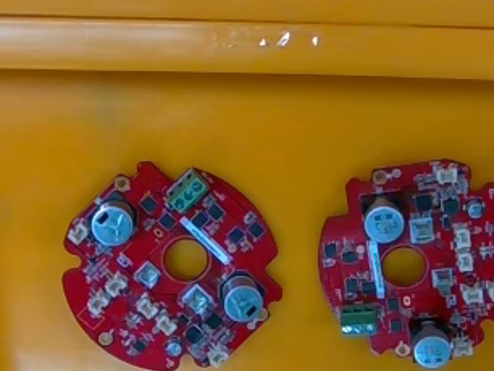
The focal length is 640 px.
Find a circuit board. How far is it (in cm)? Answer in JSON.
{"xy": [121, 287], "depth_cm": 26.8}
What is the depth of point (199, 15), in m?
0.187
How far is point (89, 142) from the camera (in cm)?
26.4
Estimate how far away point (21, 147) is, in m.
0.264
